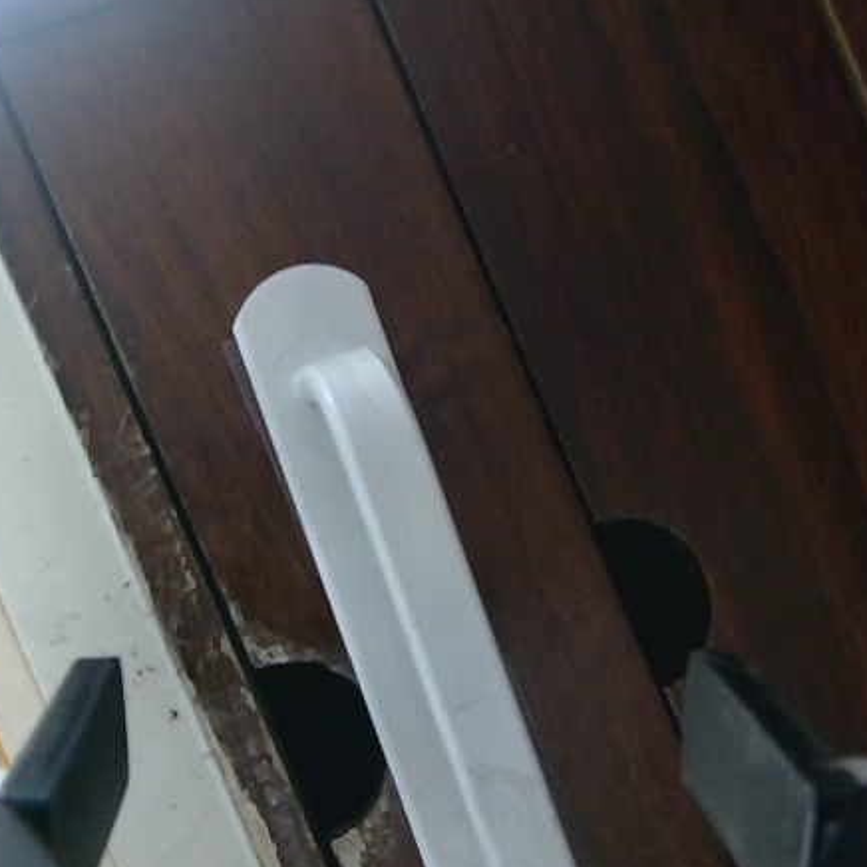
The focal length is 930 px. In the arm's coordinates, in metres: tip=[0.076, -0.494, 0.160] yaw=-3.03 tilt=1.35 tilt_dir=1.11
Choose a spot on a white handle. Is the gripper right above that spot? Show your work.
White handle: at (356, 468)
Going straight down, the gripper lands at: (432, 639)
Offset right in the picture ~ -0.031 m
Offset up in the picture ~ 0.009 m
Picture right, in the arm's axes = (cos(yaw), sin(yaw)) = (cos(-3.03), sin(-3.03)) = (-0.994, -0.111)
Picture up, in the arm's axes = (-sin(yaw), cos(yaw)) = (0.111, -0.994)
Move = offset right * picture right + offset up * picture up = -0.031 * (-0.994, -0.111) + 0.009 * (0.111, -0.994) = (0.032, -0.006) m
Target = tip + move = (0.076, -0.494) + (0.032, -0.006) = (0.108, -0.500) m
Length of the move = sqrt(0.032**2 + (-0.006)**2) = 0.033 m
Lined up (within 0.02 m)? 0.033 >= 0.02, so no
